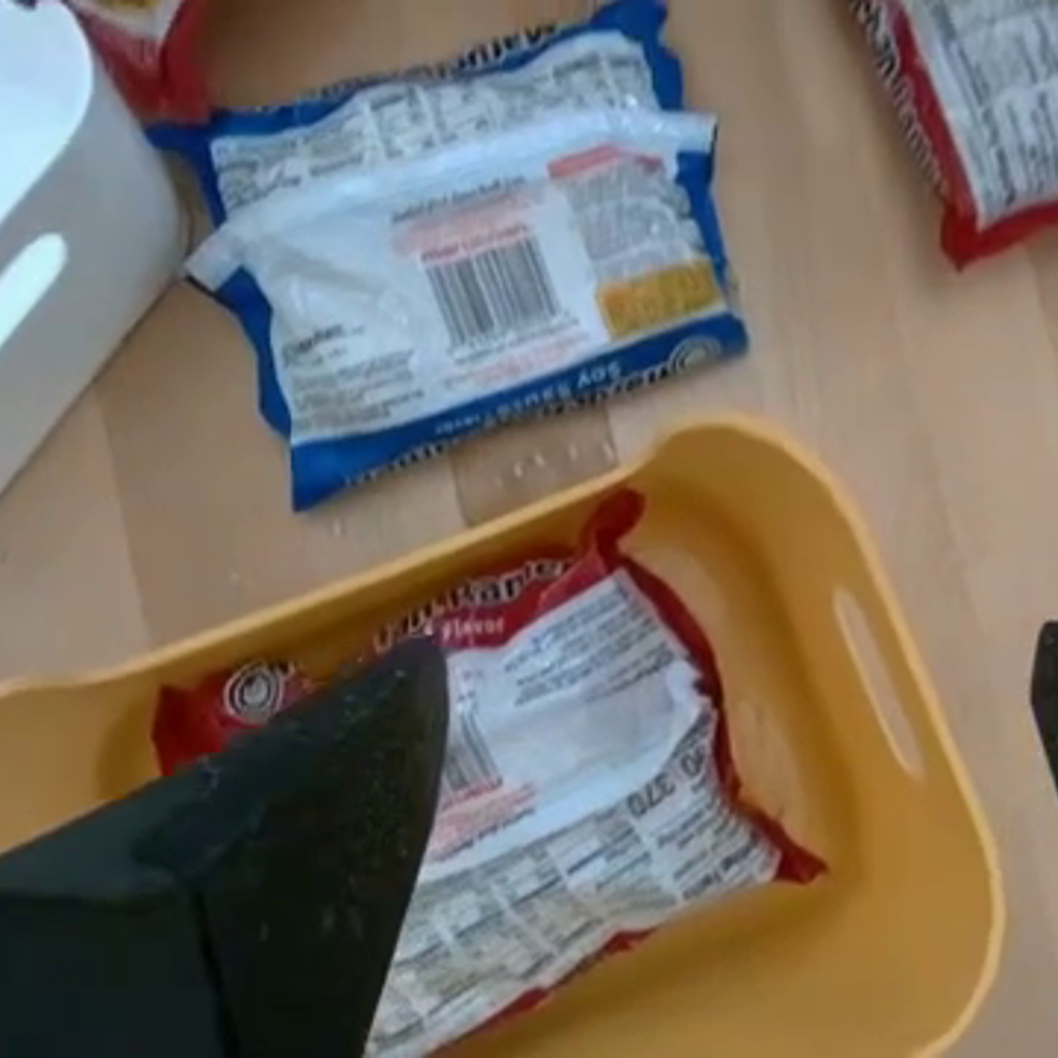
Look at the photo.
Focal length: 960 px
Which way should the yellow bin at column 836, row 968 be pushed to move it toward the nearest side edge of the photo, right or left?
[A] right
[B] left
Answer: A
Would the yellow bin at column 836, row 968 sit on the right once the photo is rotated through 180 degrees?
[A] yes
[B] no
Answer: B
